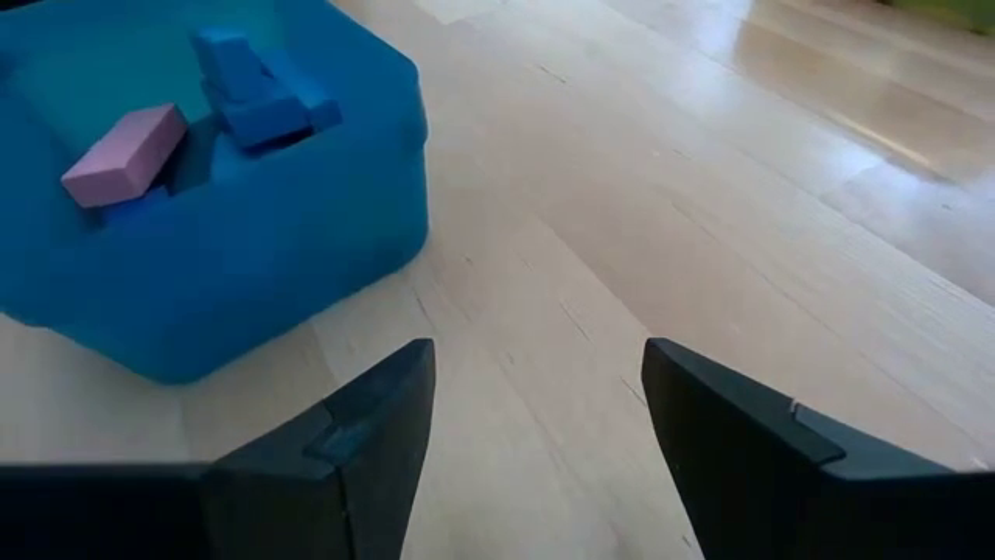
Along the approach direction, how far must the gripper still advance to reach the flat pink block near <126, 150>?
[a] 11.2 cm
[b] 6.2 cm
[a]
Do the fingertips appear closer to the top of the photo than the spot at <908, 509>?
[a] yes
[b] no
[a]
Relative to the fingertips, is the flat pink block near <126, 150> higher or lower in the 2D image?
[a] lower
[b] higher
[b]
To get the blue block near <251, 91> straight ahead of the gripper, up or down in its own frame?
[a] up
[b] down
[a]
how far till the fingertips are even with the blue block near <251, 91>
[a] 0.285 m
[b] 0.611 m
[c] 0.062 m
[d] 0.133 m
[d]
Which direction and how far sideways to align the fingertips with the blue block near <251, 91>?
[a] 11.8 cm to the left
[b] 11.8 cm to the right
[a]
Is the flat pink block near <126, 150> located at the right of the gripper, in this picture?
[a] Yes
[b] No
[b]
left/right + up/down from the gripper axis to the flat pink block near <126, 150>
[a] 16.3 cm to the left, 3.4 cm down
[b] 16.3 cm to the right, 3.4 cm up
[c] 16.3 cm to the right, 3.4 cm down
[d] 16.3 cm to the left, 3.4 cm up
[d]
